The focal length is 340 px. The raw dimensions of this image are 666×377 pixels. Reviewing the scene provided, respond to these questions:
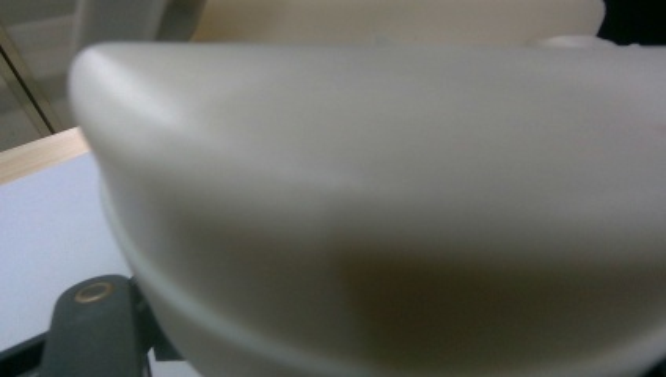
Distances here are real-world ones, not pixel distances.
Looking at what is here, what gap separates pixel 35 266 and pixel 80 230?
25mm

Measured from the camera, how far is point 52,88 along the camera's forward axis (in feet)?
3.541

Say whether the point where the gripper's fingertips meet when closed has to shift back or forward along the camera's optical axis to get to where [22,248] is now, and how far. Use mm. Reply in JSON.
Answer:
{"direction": "forward", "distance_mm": 55}

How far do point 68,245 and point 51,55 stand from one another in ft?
4.011

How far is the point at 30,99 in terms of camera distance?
1.047m

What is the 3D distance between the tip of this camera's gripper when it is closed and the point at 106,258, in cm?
13.2

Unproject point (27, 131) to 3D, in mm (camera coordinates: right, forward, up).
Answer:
(-971, 1074, 183)

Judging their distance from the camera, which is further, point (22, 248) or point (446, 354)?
point (22, 248)

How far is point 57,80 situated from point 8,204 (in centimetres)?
117.8

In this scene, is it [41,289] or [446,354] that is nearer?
[446,354]

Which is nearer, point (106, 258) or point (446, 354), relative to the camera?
point (446, 354)

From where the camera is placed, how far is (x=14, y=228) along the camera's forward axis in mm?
180

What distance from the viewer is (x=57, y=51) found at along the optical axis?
105.0cm

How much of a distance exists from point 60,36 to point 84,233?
4.002 feet

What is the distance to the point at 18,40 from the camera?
97.5 centimetres

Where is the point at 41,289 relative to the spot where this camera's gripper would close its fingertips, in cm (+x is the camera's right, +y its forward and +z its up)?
(-13.8, 3.6, -3.7)

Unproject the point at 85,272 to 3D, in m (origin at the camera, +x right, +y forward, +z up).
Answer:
(-0.115, 0.156, -0.039)

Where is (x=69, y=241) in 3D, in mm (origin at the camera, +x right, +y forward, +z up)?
(-134, 172, -27)

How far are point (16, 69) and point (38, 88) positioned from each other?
0.069 meters

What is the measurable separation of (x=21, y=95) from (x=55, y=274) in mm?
1239

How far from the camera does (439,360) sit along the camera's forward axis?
4.8 cm

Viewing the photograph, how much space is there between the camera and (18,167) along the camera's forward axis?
0.879 feet

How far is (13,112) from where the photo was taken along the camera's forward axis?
102.9cm

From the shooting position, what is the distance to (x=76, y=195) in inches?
7.94
